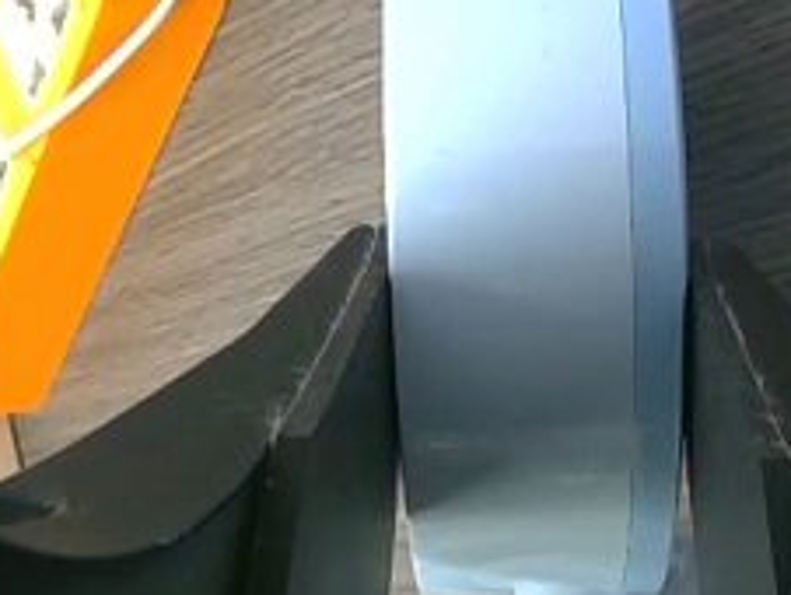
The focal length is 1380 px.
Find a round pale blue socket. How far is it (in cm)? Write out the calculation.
Position in the image: (537, 166)
Endpoints: (386, 187), (684, 187)
Apparent span = 684 - 386 = 298 px
Real span ≈ 2.7 cm
Depth = focal length * real span / apparent span = 1380 * 2.7 / 298 = 12.5 cm
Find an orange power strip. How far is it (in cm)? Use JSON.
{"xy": [5, 243], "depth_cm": 32.8}
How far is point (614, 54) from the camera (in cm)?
12.8
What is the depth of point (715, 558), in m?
0.122
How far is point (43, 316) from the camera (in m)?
0.352
